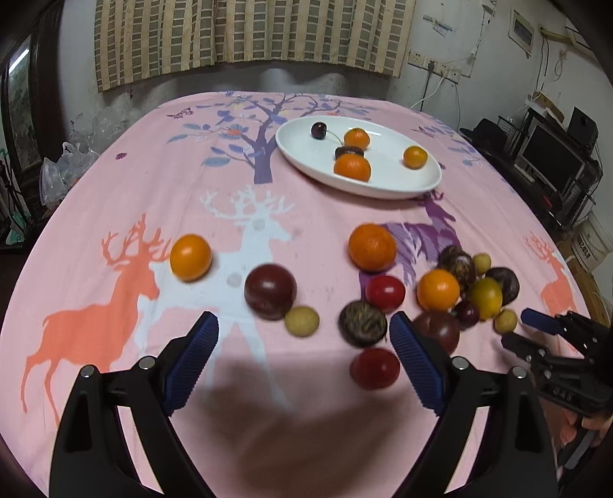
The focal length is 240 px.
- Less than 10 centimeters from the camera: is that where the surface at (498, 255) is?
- No
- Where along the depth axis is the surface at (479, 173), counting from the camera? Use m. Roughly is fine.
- 0.39 meters
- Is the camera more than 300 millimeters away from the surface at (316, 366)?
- No
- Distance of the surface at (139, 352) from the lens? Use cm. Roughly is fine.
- 13 centimeters
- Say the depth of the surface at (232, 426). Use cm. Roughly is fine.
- 12 centimeters
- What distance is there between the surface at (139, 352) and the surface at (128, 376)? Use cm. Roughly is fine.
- 10 centimeters
